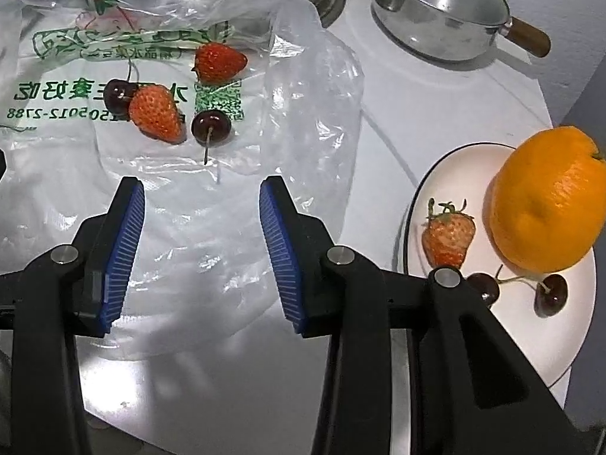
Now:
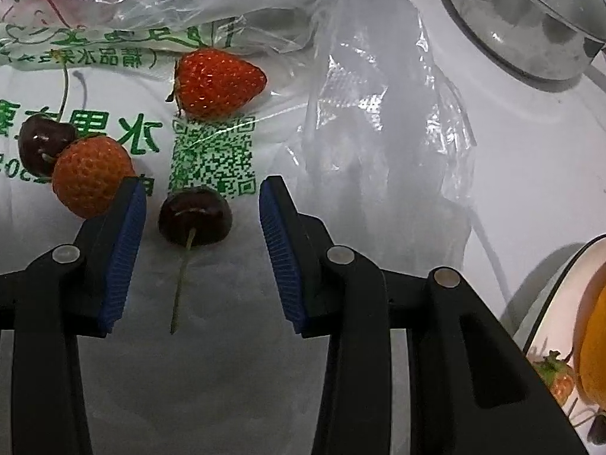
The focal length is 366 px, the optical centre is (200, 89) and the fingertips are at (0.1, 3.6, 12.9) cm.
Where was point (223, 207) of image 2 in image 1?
[228, 120]
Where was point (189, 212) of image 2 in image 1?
[209, 118]
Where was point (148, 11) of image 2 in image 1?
[180, 20]
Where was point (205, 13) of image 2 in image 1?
[211, 20]
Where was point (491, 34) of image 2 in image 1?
[405, 33]
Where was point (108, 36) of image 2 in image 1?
[154, 37]
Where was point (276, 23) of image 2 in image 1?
[251, 28]
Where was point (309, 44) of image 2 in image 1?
[270, 38]
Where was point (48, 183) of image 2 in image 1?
[123, 117]
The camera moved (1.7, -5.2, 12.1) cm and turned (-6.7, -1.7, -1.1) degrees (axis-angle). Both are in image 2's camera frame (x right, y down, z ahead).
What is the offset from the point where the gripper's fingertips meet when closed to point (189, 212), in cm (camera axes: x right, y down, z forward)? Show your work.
Same point in image 1: (209, 118)
Lens distortion: small
Without the rotation = (209, 118) rotated by (6.7, 1.7, 1.1) degrees = (220, 75)
Shift in y = 75 - 212 = -137 px
Pixels from centre = 75 - 89 = -14 px
Depth = (focal length * move down - pixels from centre * move ahead) / shift = (366 * (-5.2) - (-14) * 12.1) / (-137) = (-1903.2 - (-169.4)) / (-137) = -1733.8 / (-137) = 12.7 cm
Right of the camera: about -0.4 cm
Down from the camera: about 4.4 cm
Offset = (right, down, depth) - fingertips = (-0.4, 4.4, 12.7) - (0.1, 3.6, 12.9) = (-0.5, 0.8, -0.2) cm
Between the fingers? yes
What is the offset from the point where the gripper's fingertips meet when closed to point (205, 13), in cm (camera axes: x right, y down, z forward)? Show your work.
Same point in image 1: (211, 20)
Lens distortion: small
Without the rotation = (211, 20) rotated by (6.7, 1.7, 1.1) degrees = (224, -25)
Shift in y = -25 - 13 = -38 px
Pixels from centre = -25 - 89 = -114 px
Depth = (focal length * move down - pixels from centre * move ahead) / shift = (366 * (-5.2) - (-114) * 12.1) / (-38) = (-1903.2 - (-1379.4)) / (-38) = -523.8 / (-38) = 13.8 cm
Right of the camera = (x - centre x) * depth / focal length = (205 - 200) * 13.8 / 366 = 0.2 cm
Down from the camera = (y - centre y) * depth / focal length = (13 - 89) * 13.8 / 366 = -2.9 cm
Offset = (right, down, depth) - fingertips = (0.2, -2.9, 13.8) - (0.1, 3.6, 12.9) = (0.1, -6.5, 0.9) cm
Between the fingers? no
